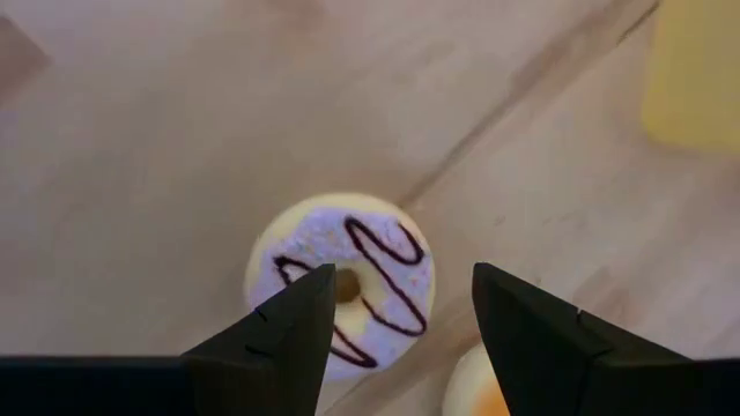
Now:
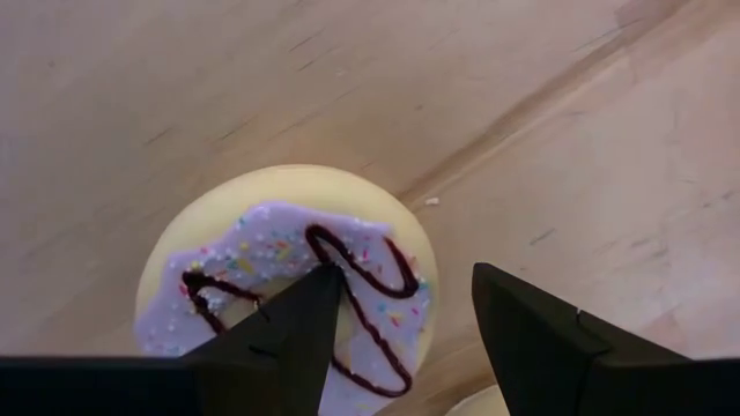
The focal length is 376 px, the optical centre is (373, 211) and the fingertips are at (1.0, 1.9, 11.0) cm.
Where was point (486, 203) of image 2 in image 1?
[454, 205]
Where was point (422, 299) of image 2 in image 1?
[427, 263]
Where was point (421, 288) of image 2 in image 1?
[426, 255]
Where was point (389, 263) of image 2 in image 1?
[404, 241]
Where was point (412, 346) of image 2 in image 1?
[424, 297]
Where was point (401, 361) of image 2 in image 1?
[419, 309]
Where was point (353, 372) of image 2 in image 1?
[388, 321]
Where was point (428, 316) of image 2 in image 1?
[432, 275]
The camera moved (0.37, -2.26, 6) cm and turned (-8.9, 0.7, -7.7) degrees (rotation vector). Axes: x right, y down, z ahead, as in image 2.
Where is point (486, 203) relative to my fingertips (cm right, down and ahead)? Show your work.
In image 1: (454, 205)
Lens distortion: small
Without the rotation = (454, 205) rotated by (8.9, -0.7, 7.7) degrees = (454, 157)
Parallax in y = 157 - 203 = -46 px
Pixels from centre = 157 - 211 = -54 px
Depth = (focal length * move down - pixels from centre * move ahead) / parallax = (376 * (-2.26) - (-54) * 6) / (-46) = (-849.76 - (-324)) / (-46) = -525.76 / (-46) = 11.4 cm
Right of the camera = (x - centre x) * depth / focal length = (486 - 373) * 11.4 / 376 = 3.4 cm
Down from the camera = (y - centre y) * depth / focal length = (203 - 211) * 11.4 / 376 = -0.2 cm
From the fingertips = (right, down, depth) - fingertips = (3.4, -0.2, 11.4) - (1.0, 1.9, 11.0) = (2.4, -2.1, 0.4) cm
Between the fingers? no
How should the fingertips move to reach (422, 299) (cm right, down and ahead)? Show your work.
In image 1: (427, 263)
Lens distortion: small
Without the rotation = (427, 263) rotated by (8.9, -0.7, 7.7) degrees = (418, 211)
Parallax in y = 211 - 299 = -88 px
Pixels from centre = 211 - 211 = 0 px
Depth = (focal length * move down - pixels from centre * move ahead) / parallax = (376 * (-2.26) - 0 * 6) / (-88) = (-849.76 - 0) / (-88) = -849.76 / (-88) = 9.7 cm
Right of the camera = (x - centre x) * depth / focal length = (422 - 373) * 9.7 / 376 = 1.3 cm
Down from the camera = (y - centre y) * depth / focal length = (299 - 211) * 9.7 / 376 = 2.3 cm
From the fingertips = (right, down, depth) - fingertips = (1.3, 2.3, 9.7) - (1.0, 1.9, 11.0) = (0.3, 0.4, -1.3) cm
Between the fingers? yes
